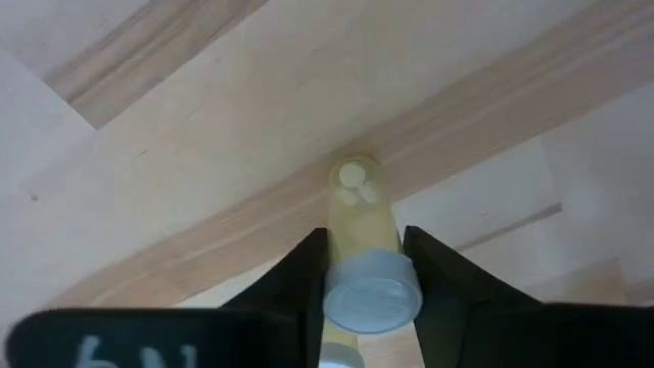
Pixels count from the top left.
(1) How much distance separates the camera from the white cap @ (370, 288) in mm? Reply in plain English.
Solution: The white cap @ (370, 288) sits 80 mm from the camera.
(2) Work out how far the small yellow medicine bottle @ (360, 221) is from the surface at (495, 50). (Unit: mm) Reply in plain English.
Solution: Going straight from the small yellow medicine bottle @ (360, 221) to the surface at (495, 50) covers 72 mm.
(3) Compared to the surface at (410, 311), how much farther from the lens is the surface at (495, 50) in mm? Reply in plain English.
Solution: From the viewpoint, the surface at (495, 50) is farther than the surface at (410, 311) by approximately 27 mm.
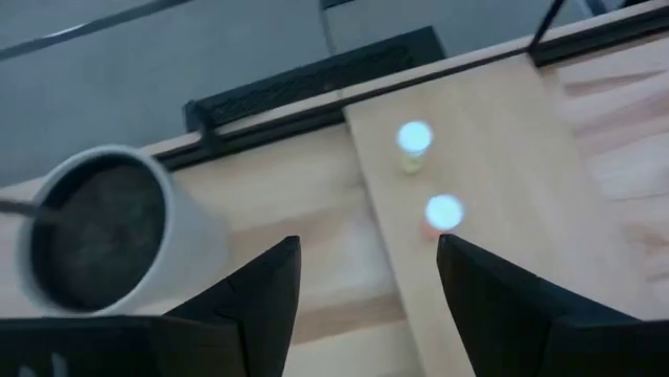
(4) How much distance separates the camera from the surface at (431, 115) in mm? Reply in plain English.
Solution: The surface at (431, 115) sits 344 mm from the camera.
(5) Work out how far the surface at (140, 224) is from the white pot @ (105, 230). (Unit: mm) Reply in plain English.
Solution: Going straight from the surface at (140, 224) to the white pot @ (105, 230) covers 31 mm.
(6) Compared to the surface at (465, 269), how much farther from the lens is the surface at (479, 19) in mm? Reply in plain English.
Solution: From the viewpoint, the surface at (479, 19) is farther than the surface at (465, 269) by approximately 1243 mm.
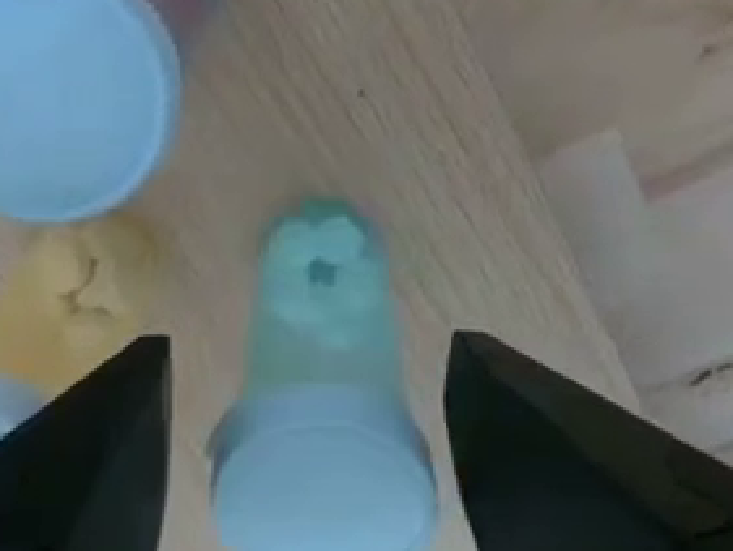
(7) How much distance separates the camera from the surface at (301, 319) in mm? Reply in plain English.
Solution: The surface at (301, 319) sits 118 mm from the camera.
(8) Work out how far the surface at (426, 259) is from the teal bottle @ (319, 400). (Unit: mm) Reply in plain English.
Solution: Going straight from the surface at (426, 259) to the teal bottle @ (319, 400) covers 60 mm.
(9) Compared to the surface at (327, 275), how much farther from the lens is the surface at (585, 40) in mm? Reply in plain English.
Solution: From the viewpoint, the surface at (585, 40) is farther than the surface at (327, 275) by approximately 50 mm.
